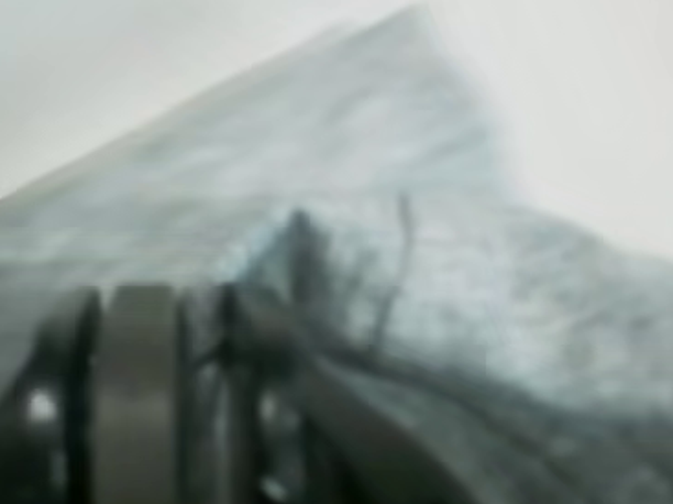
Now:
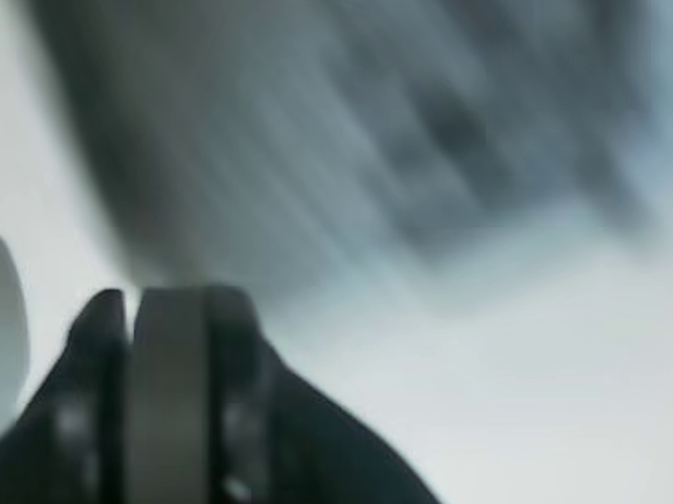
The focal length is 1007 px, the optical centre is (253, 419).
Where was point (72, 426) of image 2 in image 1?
on the gripper
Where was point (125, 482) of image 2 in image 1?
on the gripper
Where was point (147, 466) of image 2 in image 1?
on the gripper
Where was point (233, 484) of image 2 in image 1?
on the gripper
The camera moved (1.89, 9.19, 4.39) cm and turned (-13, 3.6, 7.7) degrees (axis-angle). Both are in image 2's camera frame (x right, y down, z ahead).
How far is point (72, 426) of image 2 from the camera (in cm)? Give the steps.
Match in image 1: it moves with the camera, so can't triangulate
Depth ~ 9.1 cm
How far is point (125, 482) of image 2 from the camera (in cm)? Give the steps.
Match in image 1: it moves with the camera, so can't triangulate
Depth ~ 9.1 cm
